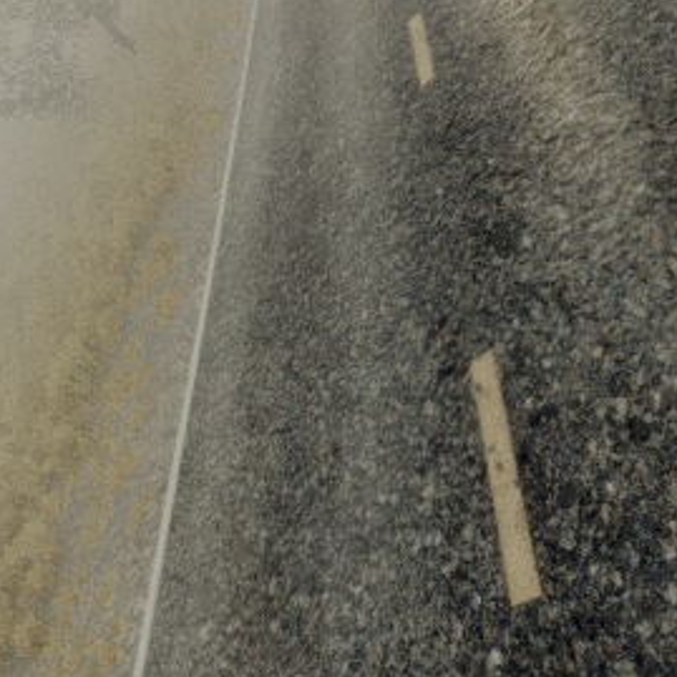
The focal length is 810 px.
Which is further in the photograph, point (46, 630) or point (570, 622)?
point (46, 630)

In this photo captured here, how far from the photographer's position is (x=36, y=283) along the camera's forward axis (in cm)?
1629

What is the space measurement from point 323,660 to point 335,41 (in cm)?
769

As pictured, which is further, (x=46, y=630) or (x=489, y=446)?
(x=46, y=630)

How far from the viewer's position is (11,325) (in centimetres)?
1599

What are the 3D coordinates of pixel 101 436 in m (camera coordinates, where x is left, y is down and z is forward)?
(2.98, 1.16, 10.13)

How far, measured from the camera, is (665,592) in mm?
3805

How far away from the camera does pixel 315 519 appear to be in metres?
5.76

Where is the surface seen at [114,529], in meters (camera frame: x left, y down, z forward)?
(2.35, 1.89, 8.58)

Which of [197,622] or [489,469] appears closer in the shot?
[489,469]

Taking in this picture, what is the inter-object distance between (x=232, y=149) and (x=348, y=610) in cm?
789

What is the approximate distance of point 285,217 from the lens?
866 centimetres

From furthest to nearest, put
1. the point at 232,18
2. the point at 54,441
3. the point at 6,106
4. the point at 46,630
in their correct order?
the point at 6,106 → the point at 232,18 → the point at 54,441 → the point at 46,630

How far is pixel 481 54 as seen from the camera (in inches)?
281

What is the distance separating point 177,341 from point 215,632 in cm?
440

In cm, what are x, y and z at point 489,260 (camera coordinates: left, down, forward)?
(-100, -58, 566)

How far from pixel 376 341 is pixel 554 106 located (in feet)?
7.12

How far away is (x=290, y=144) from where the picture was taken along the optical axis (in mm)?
9650

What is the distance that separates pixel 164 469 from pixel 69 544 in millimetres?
1833

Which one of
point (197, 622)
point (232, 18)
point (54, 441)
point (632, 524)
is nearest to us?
point (632, 524)

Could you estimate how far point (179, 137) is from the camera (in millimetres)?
14495

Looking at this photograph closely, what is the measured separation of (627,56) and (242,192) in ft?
18.4

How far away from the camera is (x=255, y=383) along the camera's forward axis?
7.38 metres
